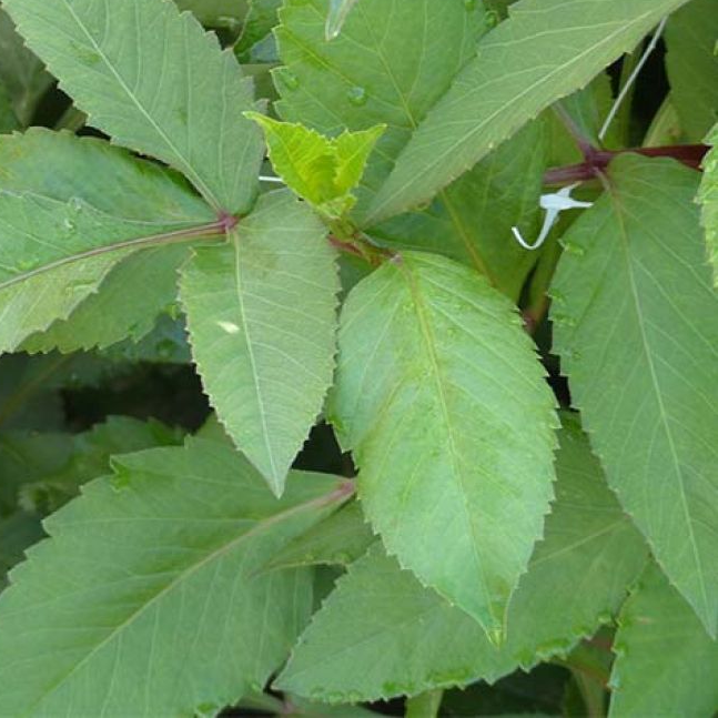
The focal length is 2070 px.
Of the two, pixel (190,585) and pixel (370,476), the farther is pixel (190,585).
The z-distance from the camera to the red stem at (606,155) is 50.0 cm.
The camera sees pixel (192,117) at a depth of 48.0 cm.
